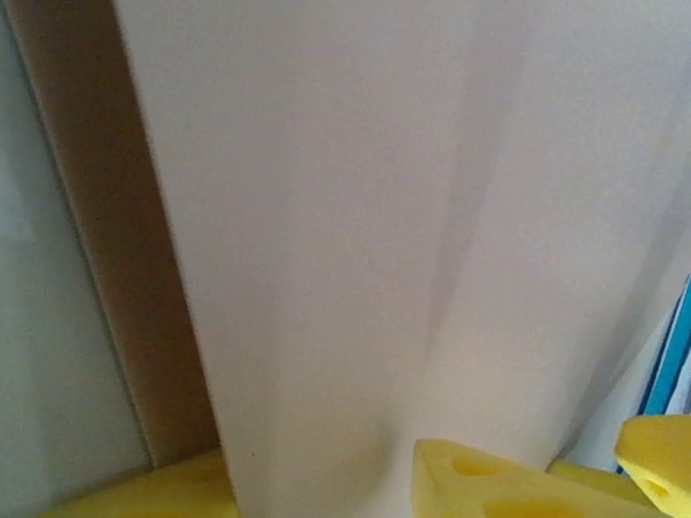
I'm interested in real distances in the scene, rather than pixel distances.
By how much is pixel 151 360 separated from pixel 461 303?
7.1 cm

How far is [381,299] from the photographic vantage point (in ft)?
0.34

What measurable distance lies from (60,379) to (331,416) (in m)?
0.05

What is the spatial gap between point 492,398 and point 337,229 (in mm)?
87

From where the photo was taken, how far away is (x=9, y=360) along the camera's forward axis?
0.06 m

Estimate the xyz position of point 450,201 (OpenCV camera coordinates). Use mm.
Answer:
(20, -11, 112)

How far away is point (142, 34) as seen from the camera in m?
0.06

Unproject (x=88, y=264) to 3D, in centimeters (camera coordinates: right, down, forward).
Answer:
(-3.0, 0.1, 6.7)

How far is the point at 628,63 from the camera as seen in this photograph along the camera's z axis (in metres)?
0.17

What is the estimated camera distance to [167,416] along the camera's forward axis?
81 millimetres

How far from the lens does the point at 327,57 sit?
8.0 cm

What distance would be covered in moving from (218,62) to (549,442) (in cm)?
18.7

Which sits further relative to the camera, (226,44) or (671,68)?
(671,68)

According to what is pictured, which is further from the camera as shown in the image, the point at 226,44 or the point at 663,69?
the point at 663,69

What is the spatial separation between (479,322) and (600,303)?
3.68 inches

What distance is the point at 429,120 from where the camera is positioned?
10.1 cm

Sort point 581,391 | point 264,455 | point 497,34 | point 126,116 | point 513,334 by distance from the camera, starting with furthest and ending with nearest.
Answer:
point 581,391, point 513,334, point 497,34, point 264,455, point 126,116

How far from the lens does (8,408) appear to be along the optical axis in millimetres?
65

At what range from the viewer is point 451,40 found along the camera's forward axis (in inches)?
3.95

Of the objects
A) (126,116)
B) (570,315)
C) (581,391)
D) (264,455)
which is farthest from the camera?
(581,391)

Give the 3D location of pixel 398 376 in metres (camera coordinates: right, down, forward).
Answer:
(0.010, 0.023, 0.113)

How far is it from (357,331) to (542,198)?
0.07m
